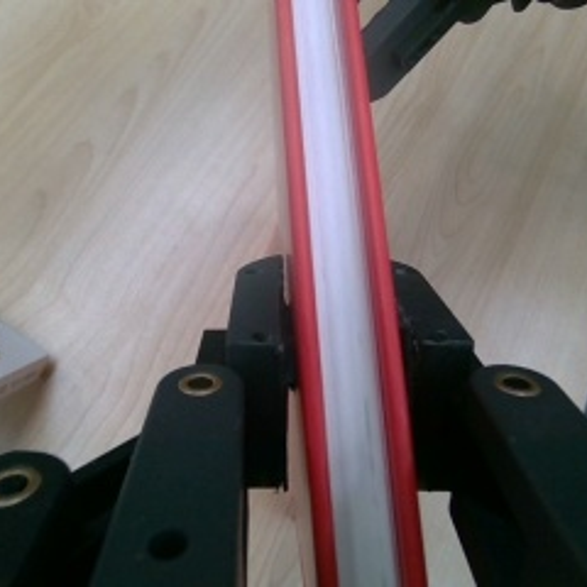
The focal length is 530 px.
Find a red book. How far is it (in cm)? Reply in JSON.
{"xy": [368, 534], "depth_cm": 7.0}
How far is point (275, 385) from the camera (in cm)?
7.8
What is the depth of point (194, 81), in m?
0.356
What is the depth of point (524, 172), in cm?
38.0
